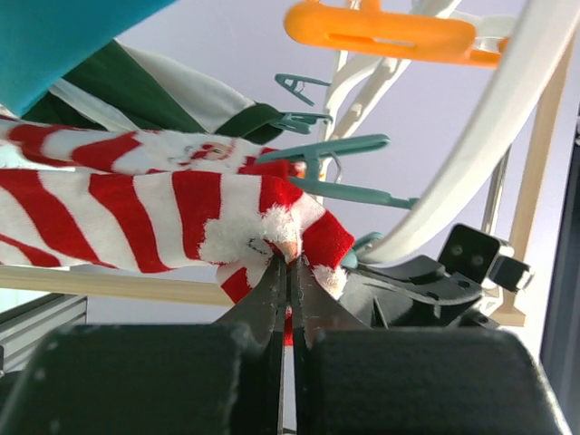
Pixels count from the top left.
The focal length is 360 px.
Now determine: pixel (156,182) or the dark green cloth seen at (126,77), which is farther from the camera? The more distant is the dark green cloth seen at (126,77).
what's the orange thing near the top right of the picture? it's an orange plastic clothes peg.
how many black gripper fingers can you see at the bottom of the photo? there are two black gripper fingers.
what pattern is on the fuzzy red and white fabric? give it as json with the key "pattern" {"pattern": "stripes"}
